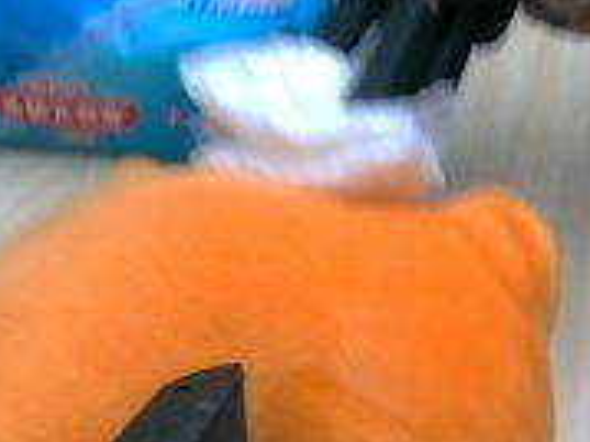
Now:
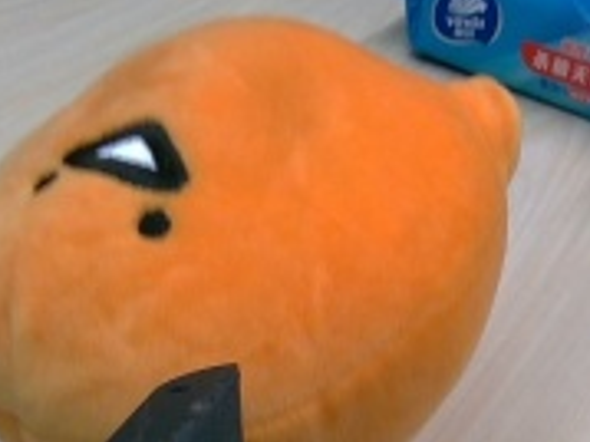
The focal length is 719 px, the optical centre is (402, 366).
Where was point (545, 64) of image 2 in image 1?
[18, 109]
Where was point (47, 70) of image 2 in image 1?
out of view
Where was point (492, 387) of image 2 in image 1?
out of view
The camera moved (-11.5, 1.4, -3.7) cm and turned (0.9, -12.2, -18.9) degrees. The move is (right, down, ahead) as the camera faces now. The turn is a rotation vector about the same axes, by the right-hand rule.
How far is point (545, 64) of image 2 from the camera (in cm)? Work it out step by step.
Same point in image 1: (18, 109)
Lens distortion: small
Corrected for the turn = (18, 109) rotated by (-0.9, 12.2, 18.9) degrees = (287, 61)
Shift in x = 287 - 545 = -258 px
Pixels from centre = 287 - 402 = -115 px
Depth = (focal length * move right - pixels from centre * move ahead) / shift = (719 * (-11.5) - (-115) * (-3.7)) / (-258) = (-8268.5 - 425.5) / (-258) = -8694 / (-258) = 33.7 cm
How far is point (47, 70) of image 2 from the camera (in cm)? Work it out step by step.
Same point in image 1: out of view, so can't triangulate
Depth by eye ≈ 33.7 cm
